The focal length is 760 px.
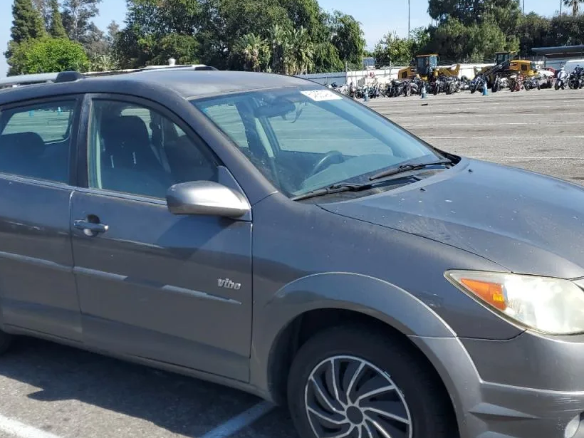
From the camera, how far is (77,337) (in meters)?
4.01

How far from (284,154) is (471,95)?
42.2 meters

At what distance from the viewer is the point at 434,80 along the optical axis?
5190 cm

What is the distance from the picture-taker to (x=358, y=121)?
4.35m

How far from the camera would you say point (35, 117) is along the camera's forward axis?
14.4 feet

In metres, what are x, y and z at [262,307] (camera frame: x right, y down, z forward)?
(-0.12, 0.37, 3.19)

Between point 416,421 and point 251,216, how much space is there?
1.09m

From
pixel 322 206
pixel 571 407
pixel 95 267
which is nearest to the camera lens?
pixel 571 407

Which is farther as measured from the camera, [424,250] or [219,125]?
[219,125]

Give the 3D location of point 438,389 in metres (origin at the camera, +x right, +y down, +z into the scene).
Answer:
(0.55, 0.65, 2.85)

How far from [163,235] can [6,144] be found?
1.56 m

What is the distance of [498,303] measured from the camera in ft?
8.81

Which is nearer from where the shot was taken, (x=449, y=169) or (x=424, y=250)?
(x=424, y=250)

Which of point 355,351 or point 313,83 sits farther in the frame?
point 313,83

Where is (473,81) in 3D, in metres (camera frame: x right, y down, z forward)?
(11.59, -8.77, 49.12)

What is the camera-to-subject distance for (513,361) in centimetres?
265

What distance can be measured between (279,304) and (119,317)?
103 centimetres

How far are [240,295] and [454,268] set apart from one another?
3.15 ft

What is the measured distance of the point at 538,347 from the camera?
2620 mm

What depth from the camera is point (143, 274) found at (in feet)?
11.7

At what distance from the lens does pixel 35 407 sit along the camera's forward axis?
4093 millimetres

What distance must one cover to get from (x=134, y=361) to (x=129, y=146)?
42.7 inches

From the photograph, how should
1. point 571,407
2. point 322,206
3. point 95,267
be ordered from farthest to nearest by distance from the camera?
point 95,267 > point 322,206 > point 571,407
